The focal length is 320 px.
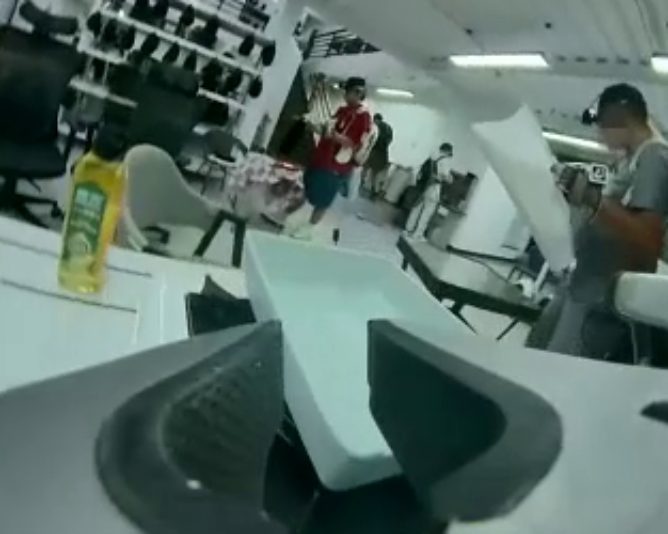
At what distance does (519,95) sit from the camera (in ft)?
12.489

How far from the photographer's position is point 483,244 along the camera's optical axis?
15.669 ft

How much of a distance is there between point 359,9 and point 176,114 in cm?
315.5

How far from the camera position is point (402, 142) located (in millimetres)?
4865

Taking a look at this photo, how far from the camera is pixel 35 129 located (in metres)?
1.153

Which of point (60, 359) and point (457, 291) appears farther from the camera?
point (457, 291)

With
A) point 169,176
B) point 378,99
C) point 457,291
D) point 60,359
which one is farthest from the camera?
point 378,99

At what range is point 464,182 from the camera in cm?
452.5

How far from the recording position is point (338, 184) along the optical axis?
2604 millimetres

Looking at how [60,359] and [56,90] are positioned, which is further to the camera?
[56,90]

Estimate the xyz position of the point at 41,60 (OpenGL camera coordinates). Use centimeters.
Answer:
(-149.3, 92.4, -102.8)

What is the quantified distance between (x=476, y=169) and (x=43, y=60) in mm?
4865

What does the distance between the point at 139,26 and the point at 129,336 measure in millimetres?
3246

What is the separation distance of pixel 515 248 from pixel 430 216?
56.89 inches

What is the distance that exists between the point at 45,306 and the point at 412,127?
5246mm

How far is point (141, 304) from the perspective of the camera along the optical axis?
314 mm

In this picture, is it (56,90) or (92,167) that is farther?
(56,90)

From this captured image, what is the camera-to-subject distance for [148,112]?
1.477 m

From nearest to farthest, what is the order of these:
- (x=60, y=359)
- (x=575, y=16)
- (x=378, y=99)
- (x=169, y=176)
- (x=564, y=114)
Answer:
(x=60, y=359)
(x=169, y=176)
(x=575, y=16)
(x=564, y=114)
(x=378, y=99)

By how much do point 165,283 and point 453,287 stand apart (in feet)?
3.722

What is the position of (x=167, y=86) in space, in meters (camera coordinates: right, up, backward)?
(-0.977, 0.996, -1.515)

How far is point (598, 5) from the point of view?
1598 millimetres

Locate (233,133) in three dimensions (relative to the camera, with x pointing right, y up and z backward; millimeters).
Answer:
(-1113, 1428, -3212)
